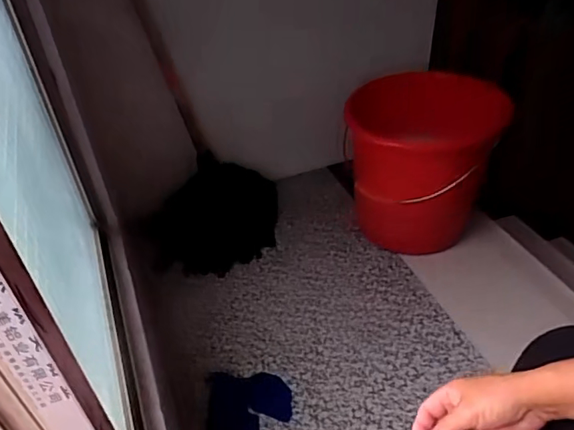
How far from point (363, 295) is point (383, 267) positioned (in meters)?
0.12

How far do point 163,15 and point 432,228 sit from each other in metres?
0.81

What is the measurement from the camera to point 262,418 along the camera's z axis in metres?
1.00

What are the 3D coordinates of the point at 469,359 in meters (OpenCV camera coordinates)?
(0.383, 0.308, 1.102)

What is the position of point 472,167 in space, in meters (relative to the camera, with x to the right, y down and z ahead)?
(0.391, -0.096, 1.155)

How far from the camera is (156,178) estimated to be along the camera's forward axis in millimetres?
1438

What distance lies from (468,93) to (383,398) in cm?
74.9

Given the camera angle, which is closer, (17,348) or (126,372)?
(17,348)

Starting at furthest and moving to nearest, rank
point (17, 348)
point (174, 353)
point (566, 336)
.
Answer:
point (174, 353) > point (566, 336) > point (17, 348)

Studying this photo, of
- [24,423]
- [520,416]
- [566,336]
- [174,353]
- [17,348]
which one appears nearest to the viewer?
[17,348]

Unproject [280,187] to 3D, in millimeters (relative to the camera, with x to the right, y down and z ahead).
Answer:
(-22, -77, 1585)

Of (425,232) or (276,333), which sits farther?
(425,232)

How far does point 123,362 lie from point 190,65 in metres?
0.91

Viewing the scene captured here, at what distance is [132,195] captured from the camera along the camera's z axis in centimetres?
140.5

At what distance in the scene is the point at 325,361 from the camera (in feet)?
3.65

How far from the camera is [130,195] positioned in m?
1.40

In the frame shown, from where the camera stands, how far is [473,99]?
131.2cm

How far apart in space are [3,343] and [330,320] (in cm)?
97.5

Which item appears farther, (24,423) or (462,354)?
(462,354)

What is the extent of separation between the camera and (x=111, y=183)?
1353 mm

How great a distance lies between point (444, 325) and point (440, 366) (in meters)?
0.12

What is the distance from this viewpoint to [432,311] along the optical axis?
1.22 metres

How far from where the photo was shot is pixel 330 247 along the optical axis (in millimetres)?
1407
